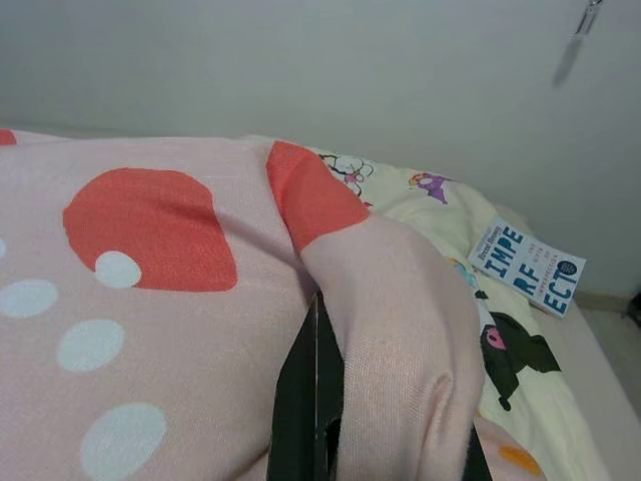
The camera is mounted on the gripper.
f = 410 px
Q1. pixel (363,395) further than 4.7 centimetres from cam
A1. Yes.

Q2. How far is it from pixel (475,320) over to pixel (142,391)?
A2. 7.4 centimetres.

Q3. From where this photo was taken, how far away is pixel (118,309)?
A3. 9.5 centimetres.

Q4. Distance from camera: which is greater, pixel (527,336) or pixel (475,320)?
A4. Pixel (527,336).

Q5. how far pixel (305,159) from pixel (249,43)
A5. 93.2 centimetres.

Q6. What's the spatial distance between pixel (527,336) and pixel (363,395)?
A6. 67.6 centimetres.

